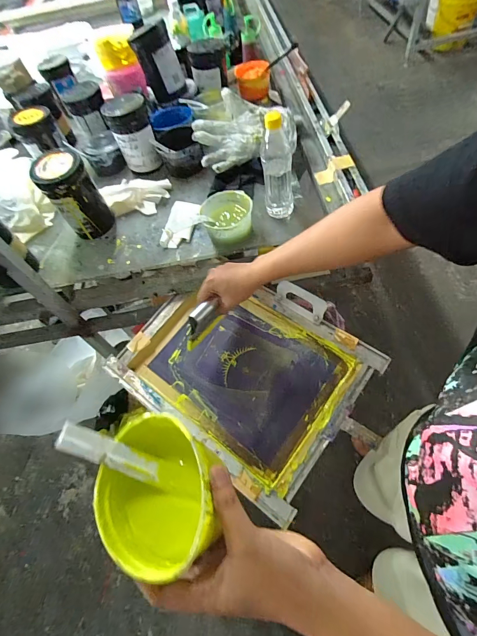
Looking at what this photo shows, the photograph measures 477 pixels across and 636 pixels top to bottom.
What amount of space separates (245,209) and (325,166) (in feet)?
0.86

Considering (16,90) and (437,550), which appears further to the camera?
(16,90)

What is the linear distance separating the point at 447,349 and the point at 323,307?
1027mm

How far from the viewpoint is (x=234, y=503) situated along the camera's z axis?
26.7 centimetres

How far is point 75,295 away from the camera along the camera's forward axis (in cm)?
79.4

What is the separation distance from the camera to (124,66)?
1.00m

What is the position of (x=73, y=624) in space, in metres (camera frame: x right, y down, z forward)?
(-0.578, 1.075, 1.150)

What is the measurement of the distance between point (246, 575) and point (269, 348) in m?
0.52

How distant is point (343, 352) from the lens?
69.4 centimetres

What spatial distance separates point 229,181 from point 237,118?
0.568 feet

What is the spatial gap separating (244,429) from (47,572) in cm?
117.0

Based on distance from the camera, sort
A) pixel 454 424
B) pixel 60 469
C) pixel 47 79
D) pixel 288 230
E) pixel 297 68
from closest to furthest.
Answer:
pixel 454 424, pixel 288 230, pixel 297 68, pixel 47 79, pixel 60 469

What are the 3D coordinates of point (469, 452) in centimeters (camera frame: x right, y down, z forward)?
(20.0, 11.6, 28.3)

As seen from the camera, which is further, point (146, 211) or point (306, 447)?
point (146, 211)

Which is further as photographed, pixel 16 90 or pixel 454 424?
pixel 16 90

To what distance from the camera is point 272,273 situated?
0.54m

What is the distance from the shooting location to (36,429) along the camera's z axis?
3.851 feet

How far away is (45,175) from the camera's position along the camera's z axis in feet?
2.30

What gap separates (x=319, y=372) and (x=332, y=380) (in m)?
0.03

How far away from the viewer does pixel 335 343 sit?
697 millimetres

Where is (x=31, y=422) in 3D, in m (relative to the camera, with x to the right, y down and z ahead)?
(-0.738, 0.375, 1.171)

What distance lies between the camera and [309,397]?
67.6 cm

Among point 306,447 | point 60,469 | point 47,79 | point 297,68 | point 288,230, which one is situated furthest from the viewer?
point 60,469
